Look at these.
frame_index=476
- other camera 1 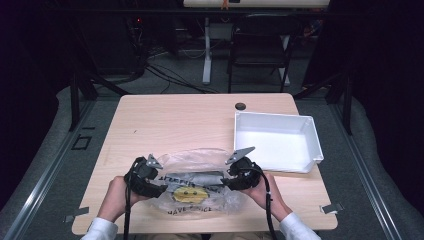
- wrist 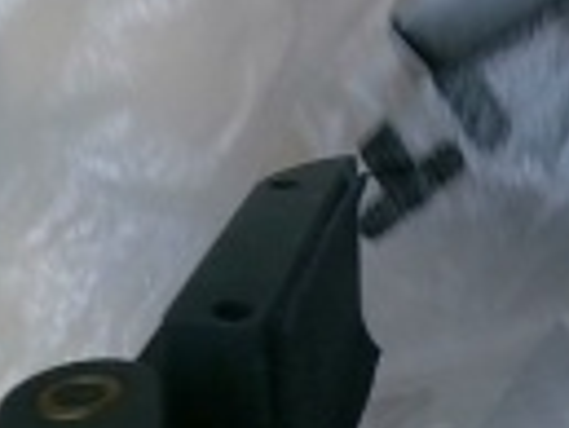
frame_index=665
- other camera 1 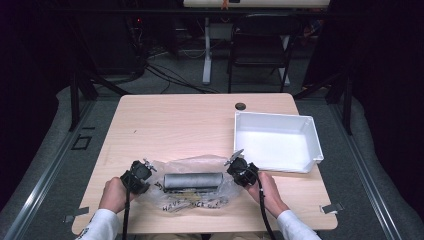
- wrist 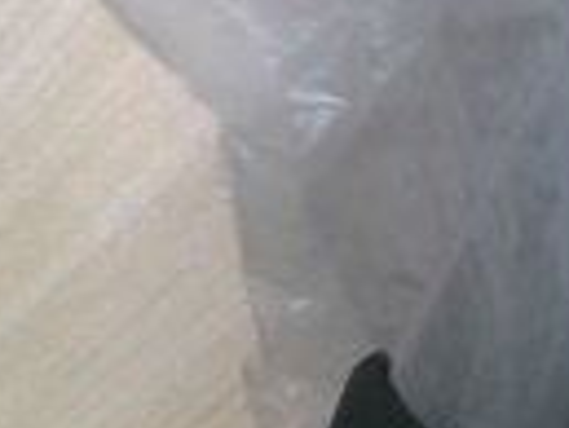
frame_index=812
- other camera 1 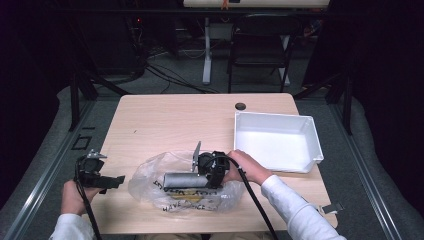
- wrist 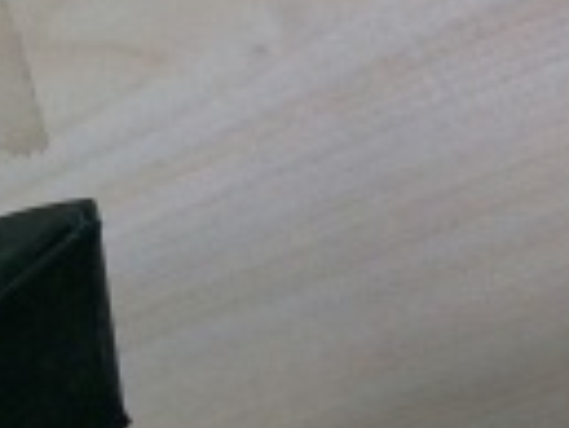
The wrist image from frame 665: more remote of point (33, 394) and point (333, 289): Point (33, 394).
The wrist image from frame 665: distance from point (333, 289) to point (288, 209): 1.0 cm.
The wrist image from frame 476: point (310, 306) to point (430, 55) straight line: 10.0 cm.
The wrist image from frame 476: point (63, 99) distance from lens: 20.7 cm.
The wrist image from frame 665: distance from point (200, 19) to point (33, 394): 5.8 cm.
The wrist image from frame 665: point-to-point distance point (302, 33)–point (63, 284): 5.0 cm.
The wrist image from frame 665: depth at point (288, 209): 10.6 cm.
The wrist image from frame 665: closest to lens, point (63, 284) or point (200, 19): Point (200, 19).
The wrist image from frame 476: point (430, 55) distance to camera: 17.6 cm.
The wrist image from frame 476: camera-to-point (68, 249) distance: 20.0 cm.
